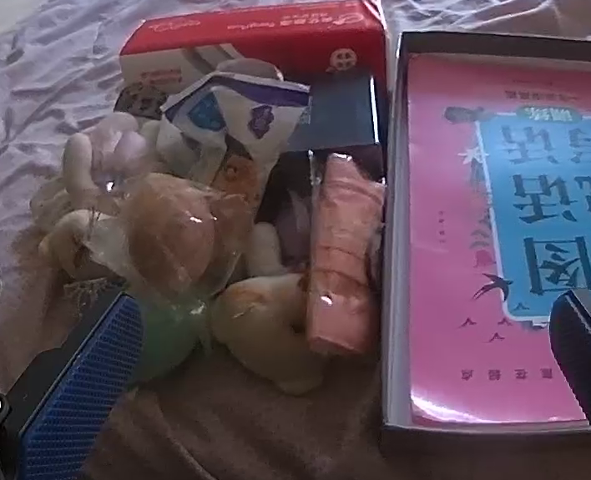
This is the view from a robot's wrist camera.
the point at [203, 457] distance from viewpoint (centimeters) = 22
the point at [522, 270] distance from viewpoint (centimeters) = 26
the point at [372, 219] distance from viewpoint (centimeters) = 24
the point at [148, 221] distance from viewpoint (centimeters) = 21
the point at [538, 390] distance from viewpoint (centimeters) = 21
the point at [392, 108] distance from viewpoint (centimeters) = 31
